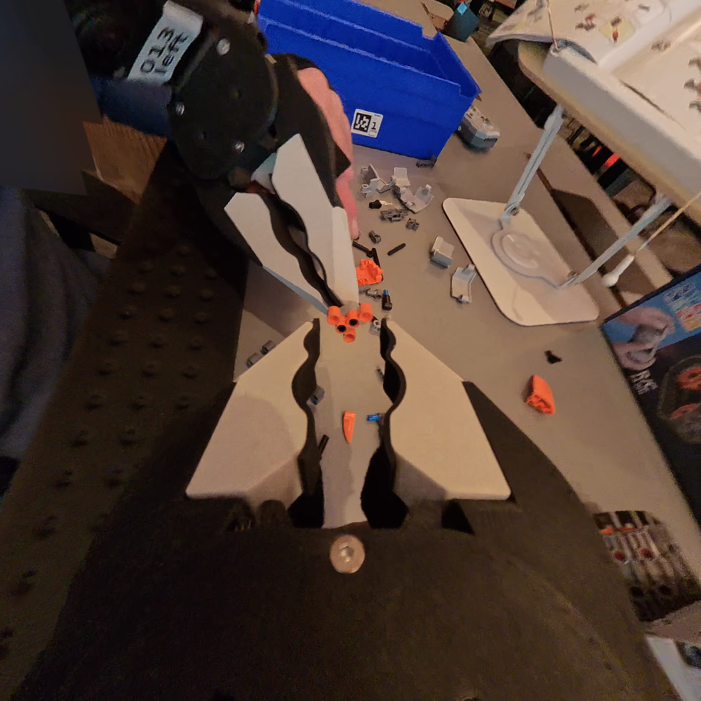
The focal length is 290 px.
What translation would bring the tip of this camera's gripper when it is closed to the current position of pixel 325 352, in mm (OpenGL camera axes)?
(-23, -16, -105)

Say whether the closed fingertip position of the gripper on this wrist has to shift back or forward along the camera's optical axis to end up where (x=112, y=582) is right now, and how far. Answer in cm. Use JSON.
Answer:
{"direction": "back", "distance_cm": 10.4}

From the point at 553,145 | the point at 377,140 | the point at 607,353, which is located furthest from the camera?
the point at 553,145

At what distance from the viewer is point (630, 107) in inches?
9.37

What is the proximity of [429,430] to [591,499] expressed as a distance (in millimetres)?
278

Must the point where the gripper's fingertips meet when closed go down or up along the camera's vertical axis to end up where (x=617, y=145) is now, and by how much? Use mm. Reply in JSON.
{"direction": "up", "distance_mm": 167}

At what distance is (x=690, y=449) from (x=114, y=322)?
1.652ft

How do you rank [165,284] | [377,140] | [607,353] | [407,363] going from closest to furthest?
[407,363]
[165,284]
[607,353]
[377,140]

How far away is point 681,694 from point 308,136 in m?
0.29

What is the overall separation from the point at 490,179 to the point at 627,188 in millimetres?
2739

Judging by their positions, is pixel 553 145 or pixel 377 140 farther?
pixel 553 145

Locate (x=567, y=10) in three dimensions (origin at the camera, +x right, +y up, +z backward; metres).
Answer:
(0.208, 0.325, -0.281)

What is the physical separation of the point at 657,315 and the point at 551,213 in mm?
269

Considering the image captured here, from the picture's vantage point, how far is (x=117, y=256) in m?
0.23

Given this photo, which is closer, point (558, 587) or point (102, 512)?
point (558, 587)

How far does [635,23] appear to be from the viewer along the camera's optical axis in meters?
0.25

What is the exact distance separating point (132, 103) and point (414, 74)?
320 millimetres

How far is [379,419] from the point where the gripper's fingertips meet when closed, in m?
0.11

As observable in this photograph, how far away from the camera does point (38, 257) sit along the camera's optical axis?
8.83 inches

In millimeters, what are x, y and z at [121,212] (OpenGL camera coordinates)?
(-340, 205, -436)

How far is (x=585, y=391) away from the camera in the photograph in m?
0.32

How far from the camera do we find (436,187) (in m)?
0.45

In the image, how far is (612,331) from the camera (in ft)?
1.20

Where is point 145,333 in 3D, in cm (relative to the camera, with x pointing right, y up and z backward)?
(-14.2, 1.2, -20.4)

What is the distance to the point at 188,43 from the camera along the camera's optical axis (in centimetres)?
14.6

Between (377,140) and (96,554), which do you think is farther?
(377,140)

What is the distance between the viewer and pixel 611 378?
337 mm
